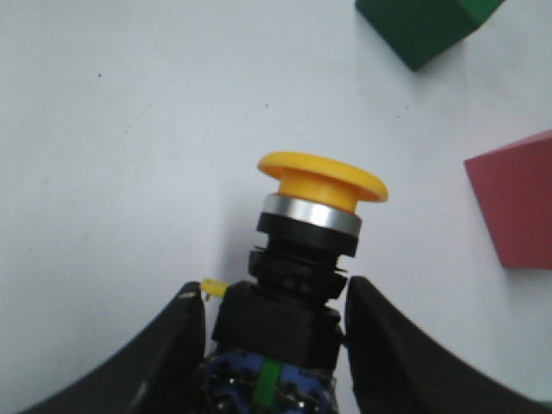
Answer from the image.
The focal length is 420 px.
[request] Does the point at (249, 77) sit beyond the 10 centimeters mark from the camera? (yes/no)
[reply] Yes
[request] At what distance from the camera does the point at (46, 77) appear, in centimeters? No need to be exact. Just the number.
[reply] 17
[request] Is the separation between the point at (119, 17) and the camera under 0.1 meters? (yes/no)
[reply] No
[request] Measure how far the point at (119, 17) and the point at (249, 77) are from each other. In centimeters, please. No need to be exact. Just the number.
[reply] 6
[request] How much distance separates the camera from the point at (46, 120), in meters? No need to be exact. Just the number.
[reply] 0.17
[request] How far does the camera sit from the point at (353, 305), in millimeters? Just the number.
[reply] 110
